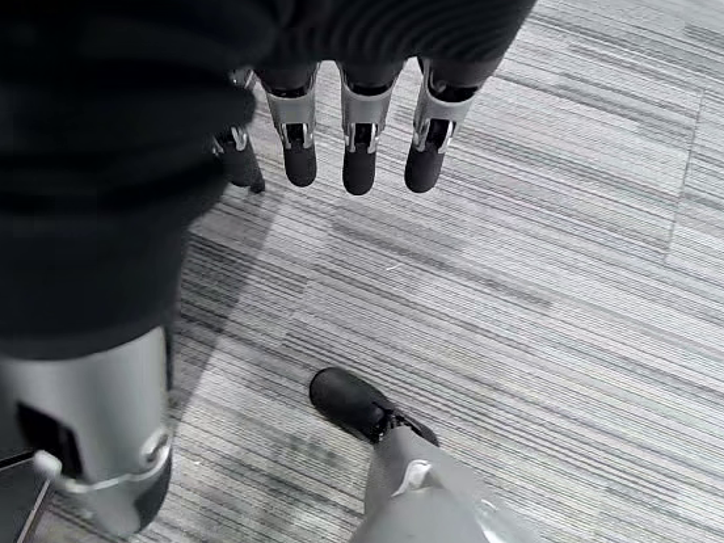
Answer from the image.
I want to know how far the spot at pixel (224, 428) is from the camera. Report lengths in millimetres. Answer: Looks like 544mm.
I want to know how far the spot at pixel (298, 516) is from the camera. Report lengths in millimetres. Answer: Looks like 524mm.
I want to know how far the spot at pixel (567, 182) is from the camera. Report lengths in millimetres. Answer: Looks like 650mm.
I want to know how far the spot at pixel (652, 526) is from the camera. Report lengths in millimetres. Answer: Looks like 537mm.
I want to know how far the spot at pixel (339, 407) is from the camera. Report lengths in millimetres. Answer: Looks like 520mm.
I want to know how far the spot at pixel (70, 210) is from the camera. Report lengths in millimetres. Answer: Looks like 44mm.
